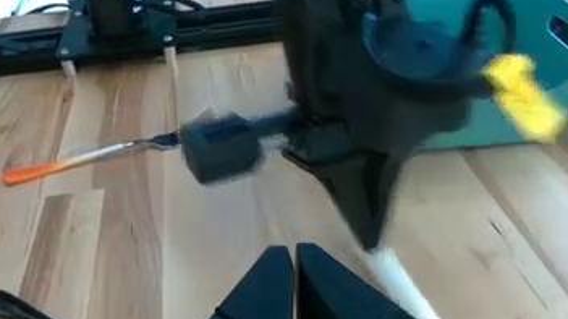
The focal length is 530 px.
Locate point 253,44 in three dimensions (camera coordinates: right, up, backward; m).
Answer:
(-0.035, 0.125, -0.578)

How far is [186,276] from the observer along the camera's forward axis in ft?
1.03

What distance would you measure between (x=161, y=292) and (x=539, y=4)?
1.231 ft

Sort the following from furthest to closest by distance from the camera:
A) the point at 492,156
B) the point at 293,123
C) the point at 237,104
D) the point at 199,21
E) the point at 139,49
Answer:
1. the point at 199,21
2. the point at 139,49
3. the point at 237,104
4. the point at 492,156
5. the point at 293,123

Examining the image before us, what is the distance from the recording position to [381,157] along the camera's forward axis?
0.910 ft

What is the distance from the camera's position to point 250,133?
257 mm

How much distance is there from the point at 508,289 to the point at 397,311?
258mm

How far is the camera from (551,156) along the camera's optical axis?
1.306 feet

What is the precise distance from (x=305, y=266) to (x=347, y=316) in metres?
0.02

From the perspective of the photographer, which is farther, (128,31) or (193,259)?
(128,31)

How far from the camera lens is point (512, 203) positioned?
0.36 metres

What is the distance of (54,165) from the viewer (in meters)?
0.41

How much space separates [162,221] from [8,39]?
35.6 centimetres

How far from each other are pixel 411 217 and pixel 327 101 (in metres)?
0.13

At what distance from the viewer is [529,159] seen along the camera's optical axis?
1.303 ft

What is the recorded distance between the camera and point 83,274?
0.32 meters

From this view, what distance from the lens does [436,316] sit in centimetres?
28.8

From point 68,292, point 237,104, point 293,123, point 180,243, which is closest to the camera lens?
point 293,123

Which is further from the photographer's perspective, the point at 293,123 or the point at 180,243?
the point at 180,243

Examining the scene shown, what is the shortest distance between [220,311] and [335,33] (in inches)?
7.58

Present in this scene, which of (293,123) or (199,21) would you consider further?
(199,21)

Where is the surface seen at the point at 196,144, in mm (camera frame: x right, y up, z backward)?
(-43, 7, -252)

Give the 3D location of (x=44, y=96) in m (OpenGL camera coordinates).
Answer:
(-0.238, 0.063, -0.504)
